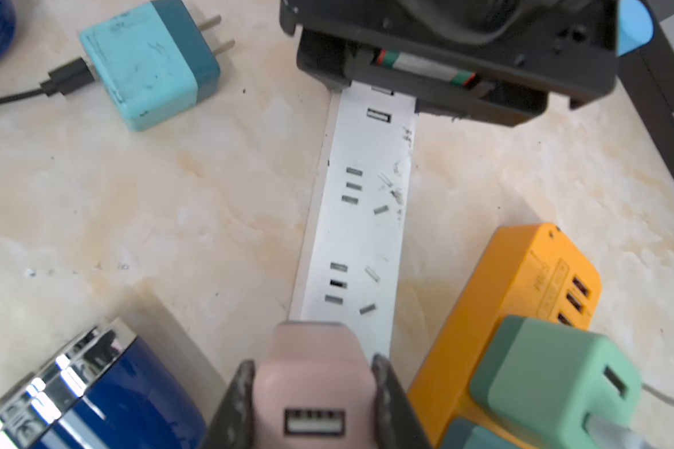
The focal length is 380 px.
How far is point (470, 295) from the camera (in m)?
0.208
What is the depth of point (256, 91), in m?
0.201
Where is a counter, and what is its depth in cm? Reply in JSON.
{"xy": [8, 226], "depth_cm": 15.2}
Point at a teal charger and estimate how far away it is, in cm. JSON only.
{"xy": [149, 63], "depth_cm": 15.9}
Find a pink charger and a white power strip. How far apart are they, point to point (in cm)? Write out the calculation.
Pink charger: pixel (313, 411), depth: about 7.7 cm
White power strip: pixel (358, 207), depth: about 17.2 cm
Difference across the image: about 3.6 cm
Depth difference = 17.2 - 7.7 = 9.5 cm
Straight-line distance = sqrt(difference across the image^2 + depth difference^2) = sqrt(3.6^2 + 9.5^2) = 10.2 cm
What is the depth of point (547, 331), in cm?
15.6
